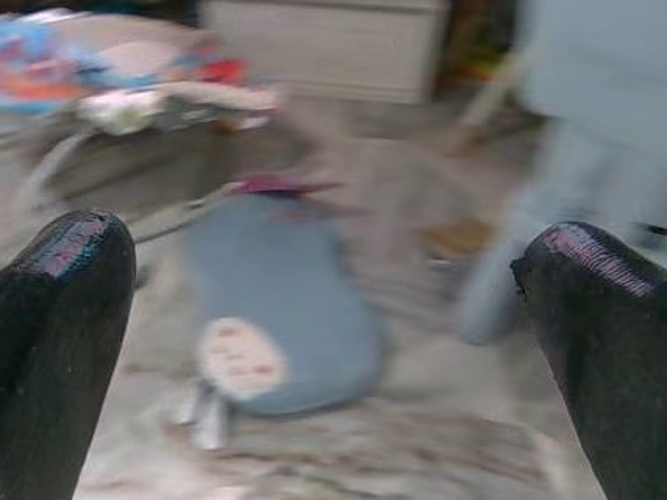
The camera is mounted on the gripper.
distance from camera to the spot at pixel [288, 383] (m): 0.914
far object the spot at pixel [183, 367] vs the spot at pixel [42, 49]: spot at pixel [42, 49]
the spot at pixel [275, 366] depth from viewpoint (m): 0.927
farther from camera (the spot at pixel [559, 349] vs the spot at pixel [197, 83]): spot at pixel [197, 83]
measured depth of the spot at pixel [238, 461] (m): 0.897
